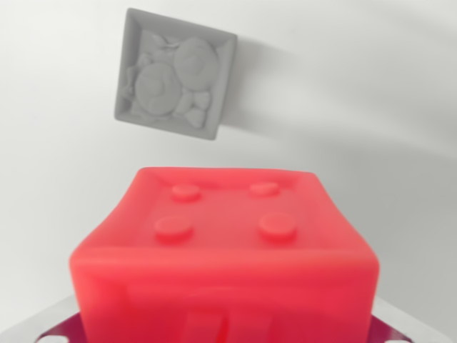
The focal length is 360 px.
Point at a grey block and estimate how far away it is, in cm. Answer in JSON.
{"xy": [176, 61], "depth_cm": 17.8}
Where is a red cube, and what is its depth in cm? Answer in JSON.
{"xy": [207, 255], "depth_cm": 6.7}
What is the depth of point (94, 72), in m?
0.228
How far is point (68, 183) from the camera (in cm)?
24.8
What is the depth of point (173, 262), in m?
0.066
